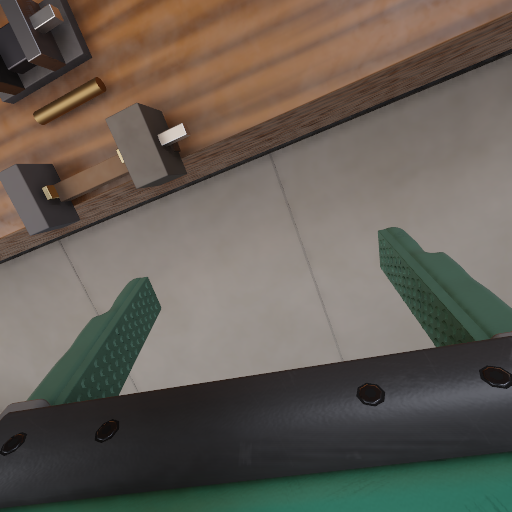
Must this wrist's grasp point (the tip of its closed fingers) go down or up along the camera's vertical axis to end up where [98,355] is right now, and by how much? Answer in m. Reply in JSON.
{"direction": "down", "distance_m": 0.027}

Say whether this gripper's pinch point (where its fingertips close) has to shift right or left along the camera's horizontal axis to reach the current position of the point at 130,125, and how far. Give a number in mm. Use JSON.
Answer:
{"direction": "left", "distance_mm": 206}

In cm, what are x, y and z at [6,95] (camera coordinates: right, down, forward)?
(-47.2, -30.3, 59.1)

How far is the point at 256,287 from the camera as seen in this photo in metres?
1.533

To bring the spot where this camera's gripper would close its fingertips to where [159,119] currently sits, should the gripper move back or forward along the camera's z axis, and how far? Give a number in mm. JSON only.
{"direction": "forward", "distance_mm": 399}

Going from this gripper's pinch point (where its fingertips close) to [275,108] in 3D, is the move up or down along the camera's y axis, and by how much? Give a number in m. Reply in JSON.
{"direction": "up", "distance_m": 0.262}

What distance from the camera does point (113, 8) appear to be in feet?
1.769

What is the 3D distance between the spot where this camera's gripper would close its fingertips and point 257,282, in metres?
1.378

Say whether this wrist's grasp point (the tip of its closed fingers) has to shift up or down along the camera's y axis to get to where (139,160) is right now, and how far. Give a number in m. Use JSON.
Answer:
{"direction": "up", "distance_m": 0.166}

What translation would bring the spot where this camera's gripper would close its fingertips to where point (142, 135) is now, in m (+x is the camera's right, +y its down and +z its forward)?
(-0.187, -0.203, 0.353)

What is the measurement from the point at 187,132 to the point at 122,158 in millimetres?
119

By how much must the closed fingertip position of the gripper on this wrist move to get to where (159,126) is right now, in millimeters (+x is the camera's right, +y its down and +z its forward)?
(-170, -232, 390)

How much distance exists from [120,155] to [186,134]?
119 millimetres

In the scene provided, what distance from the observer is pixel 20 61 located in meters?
0.538

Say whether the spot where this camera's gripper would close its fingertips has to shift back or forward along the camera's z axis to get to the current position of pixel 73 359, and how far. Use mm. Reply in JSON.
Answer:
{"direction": "back", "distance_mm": 47}

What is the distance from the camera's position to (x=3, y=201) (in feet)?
2.254

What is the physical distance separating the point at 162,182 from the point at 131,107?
13.2 cm

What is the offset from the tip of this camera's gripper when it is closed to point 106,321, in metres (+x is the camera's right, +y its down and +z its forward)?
(-0.062, 0.018, -0.030)

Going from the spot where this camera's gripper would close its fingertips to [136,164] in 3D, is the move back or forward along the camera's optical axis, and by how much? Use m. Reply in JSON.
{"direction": "forward", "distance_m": 0.369}

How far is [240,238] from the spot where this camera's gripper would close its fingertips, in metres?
1.330
